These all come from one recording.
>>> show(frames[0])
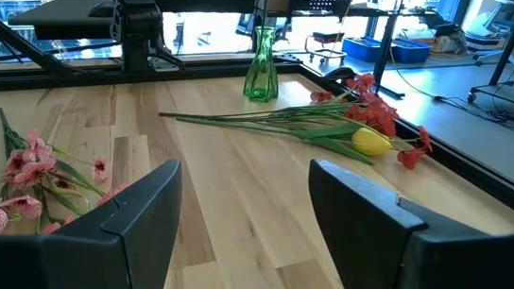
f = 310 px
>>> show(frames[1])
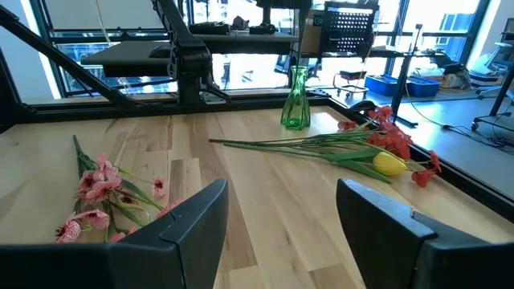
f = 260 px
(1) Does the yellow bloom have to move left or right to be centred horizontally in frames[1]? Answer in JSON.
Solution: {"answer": "left"}
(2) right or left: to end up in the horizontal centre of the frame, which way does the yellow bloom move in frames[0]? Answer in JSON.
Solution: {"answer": "left"}
